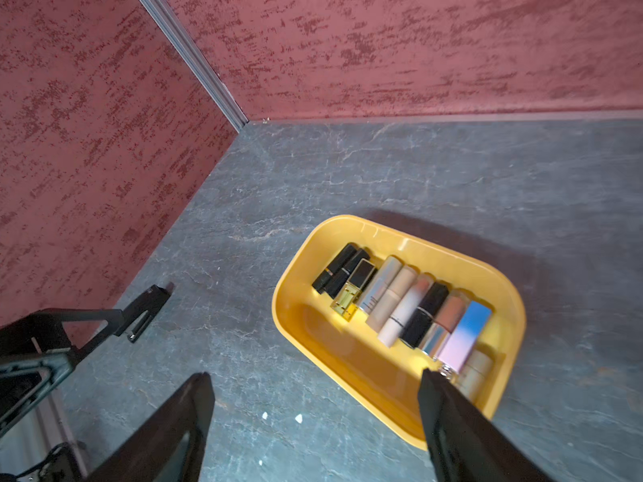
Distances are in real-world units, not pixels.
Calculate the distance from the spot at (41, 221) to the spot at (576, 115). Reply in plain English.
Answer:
Best guess: 90.9 cm.
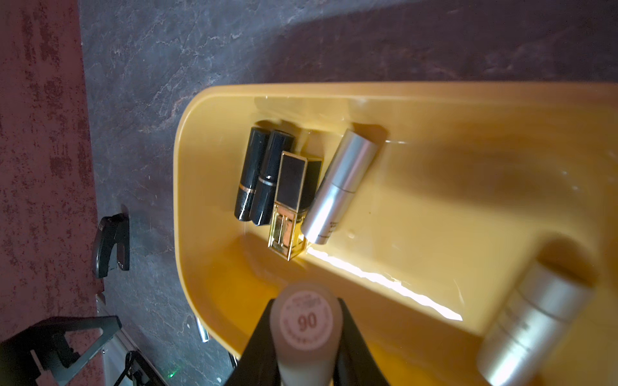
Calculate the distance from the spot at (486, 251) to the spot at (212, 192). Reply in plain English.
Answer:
Best guess: 19.4 cm.
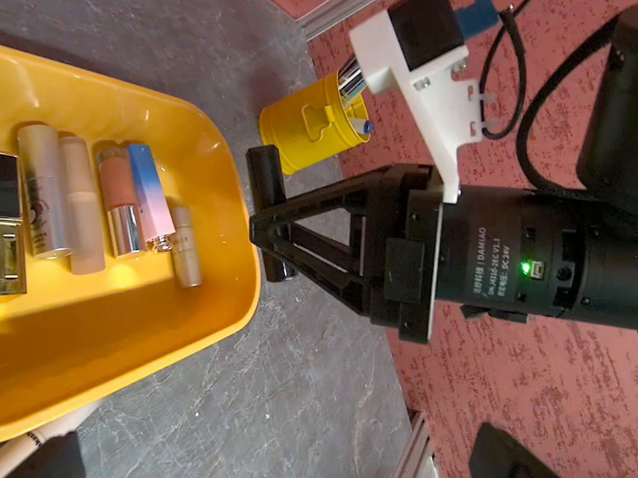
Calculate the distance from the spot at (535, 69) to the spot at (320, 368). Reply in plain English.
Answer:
Best guess: 55.6 cm.
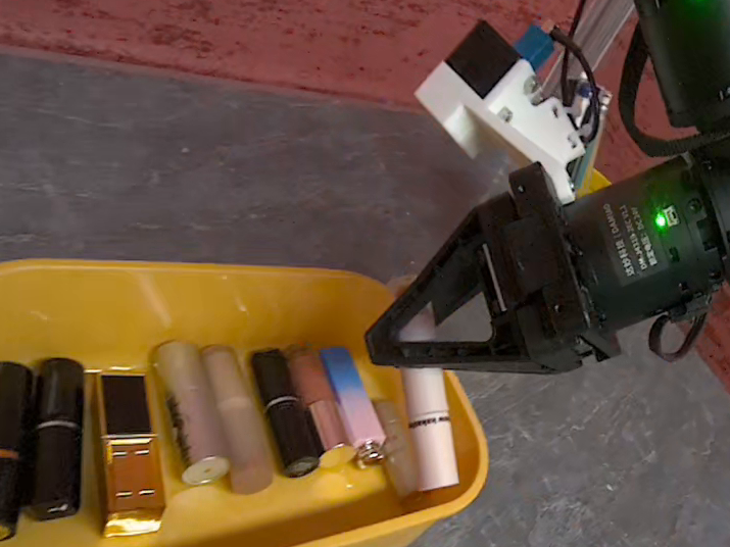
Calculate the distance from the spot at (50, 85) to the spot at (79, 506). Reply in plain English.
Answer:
Best guess: 31.9 cm.
